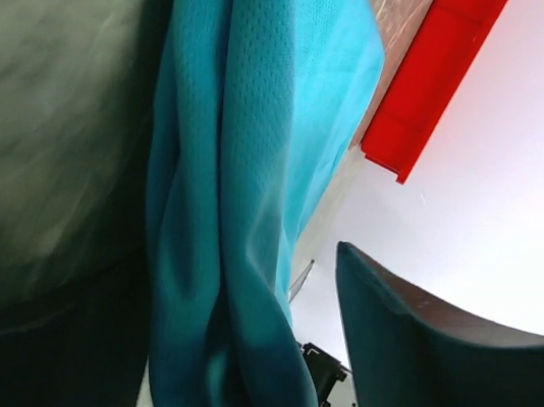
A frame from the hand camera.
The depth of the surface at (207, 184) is 10 cm.
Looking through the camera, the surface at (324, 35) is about 15 cm away.
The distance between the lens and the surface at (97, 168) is 10 cm.
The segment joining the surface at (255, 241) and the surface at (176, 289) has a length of 2 cm.
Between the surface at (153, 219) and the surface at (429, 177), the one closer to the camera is the surface at (153, 219).
